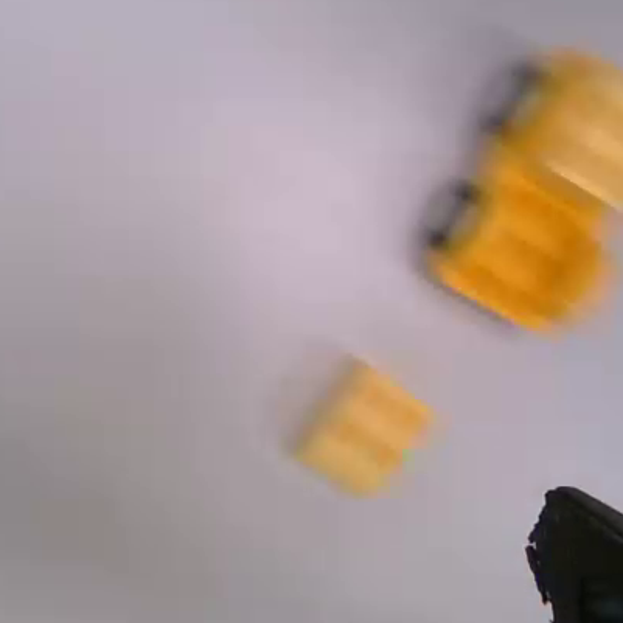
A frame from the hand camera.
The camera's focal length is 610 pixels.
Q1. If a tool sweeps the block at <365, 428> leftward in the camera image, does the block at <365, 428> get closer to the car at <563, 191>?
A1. No.

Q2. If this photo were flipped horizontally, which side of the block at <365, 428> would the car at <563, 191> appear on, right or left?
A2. Left.

